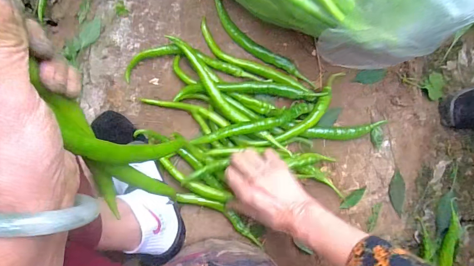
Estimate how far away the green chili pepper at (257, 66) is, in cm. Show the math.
Opposite edges: (202, 18), (310, 91)
Physical size ≈ 23.4 cm
Size in the image = √((310 - 202)² + (91 - 18)²) = 130 px
Focal length ≈ 320 px
Distance from the camera = focal length × physical size / size in the image = 320 × 23.4 / 130 = 57.6 cm
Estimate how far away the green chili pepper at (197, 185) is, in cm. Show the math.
Opposite edges: (159, 160), (229, 199)
Physical size ≈ 13.3 cm
Size in the image = √((229 - 159)² + (199 - 160)²) = 80 px
Distance from the camera = focal length × physical size / size in the image = 320 × 13.3 / 80 = 53.2 cm
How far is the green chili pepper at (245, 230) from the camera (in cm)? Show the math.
Opposite edges: (223, 212), (262, 246)
Physical size ≈ 8.8 cm
Size in the image = √((262 - 223)² + (246 - 212)²) = 52 px
Distance from the camera = focal length × physical size / size in the image = 320 × 8.8 / 52 = 54.2 cm
